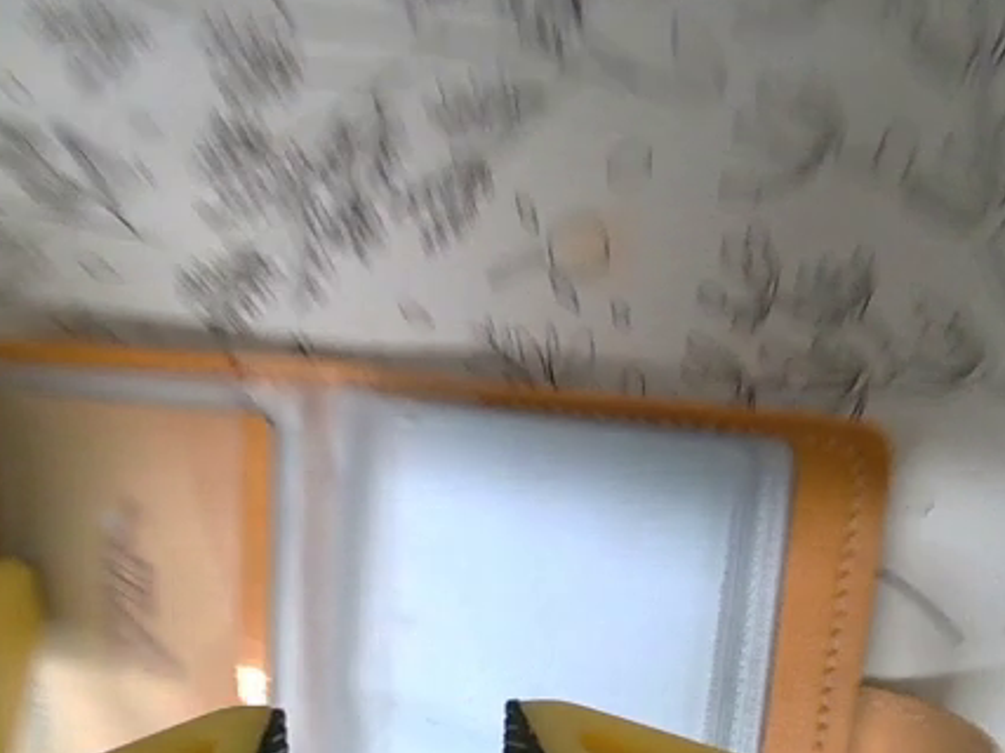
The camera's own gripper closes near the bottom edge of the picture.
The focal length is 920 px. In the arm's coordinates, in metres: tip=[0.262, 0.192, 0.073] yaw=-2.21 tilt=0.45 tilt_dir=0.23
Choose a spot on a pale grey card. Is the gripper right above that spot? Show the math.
Pale grey card: at (544, 584)
Where the gripper would land: (523, 556)
Offset right in the picture ≈ 0.004 m
Offset up in the picture ≈ -0.004 m
Picture right, in the arm's axes = (cos(yaw), sin(yaw)) = (cos(-2.21), sin(-2.21)) = (-0.597, -0.803)
Picture up, in the arm's axes = (-sin(yaw), cos(yaw)) = (0.803, -0.597)
Move = offset right × picture right + offset up × picture up = 0.004 × (-0.597, -0.803) + (-0.004) × (0.803, -0.597) = (-0.006, -0.001) m
Goal = tip + move = (0.262, 0.192) + (-0.006, -0.001) = (0.256, 0.191) m
Distance to move = √((-0.006)² + (-0.001)²) = 0.006 m
Lined up (within 0.02 m)? 0.006 < 0.02, so yes
